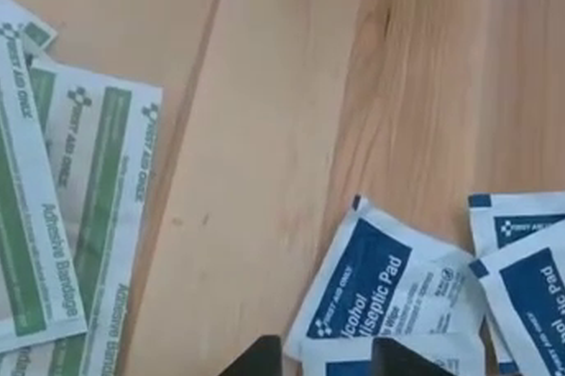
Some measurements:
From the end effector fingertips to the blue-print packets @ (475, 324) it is 6.0 cm.
